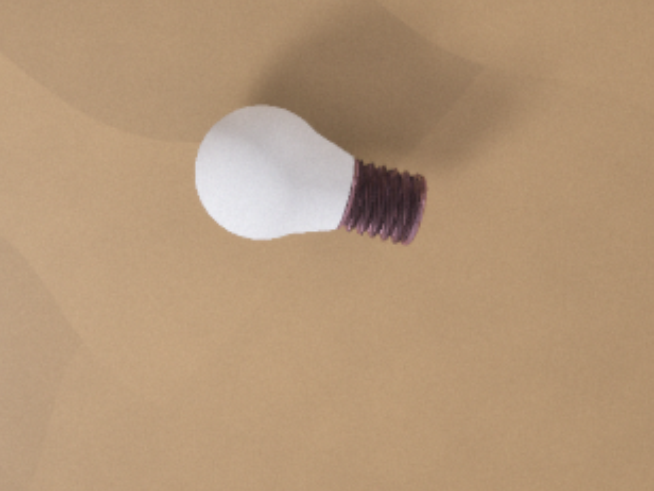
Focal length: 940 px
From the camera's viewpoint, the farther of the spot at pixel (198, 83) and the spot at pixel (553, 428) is the spot at pixel (553, 428).
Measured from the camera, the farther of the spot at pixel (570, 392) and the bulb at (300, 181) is the spot at pixel (570, 392).
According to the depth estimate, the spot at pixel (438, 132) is 9 in from the camera.
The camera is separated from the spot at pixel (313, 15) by 8 in.
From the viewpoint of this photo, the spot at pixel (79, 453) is 10 in away.
